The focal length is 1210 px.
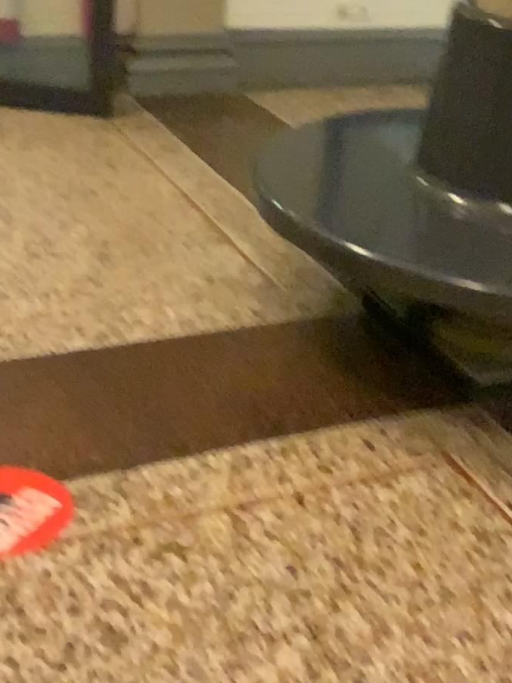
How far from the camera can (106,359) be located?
2.91 metres

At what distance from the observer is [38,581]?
217 centimetres

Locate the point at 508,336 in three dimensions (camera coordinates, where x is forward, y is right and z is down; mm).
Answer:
(2932, 614, -9)

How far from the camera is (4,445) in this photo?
256 centimetres

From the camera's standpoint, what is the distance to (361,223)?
262cm

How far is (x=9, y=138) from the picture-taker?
4.38 m

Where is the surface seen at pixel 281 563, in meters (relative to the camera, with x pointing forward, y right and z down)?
(2.26, 0.05, 0.40)

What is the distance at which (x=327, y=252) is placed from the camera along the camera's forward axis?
257 centimetres

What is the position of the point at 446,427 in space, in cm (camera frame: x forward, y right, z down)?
(272, 43, 19)

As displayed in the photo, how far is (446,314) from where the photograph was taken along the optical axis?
9.80 ft

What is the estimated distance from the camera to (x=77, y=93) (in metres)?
4.73

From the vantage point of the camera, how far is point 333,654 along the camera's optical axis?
205 cm
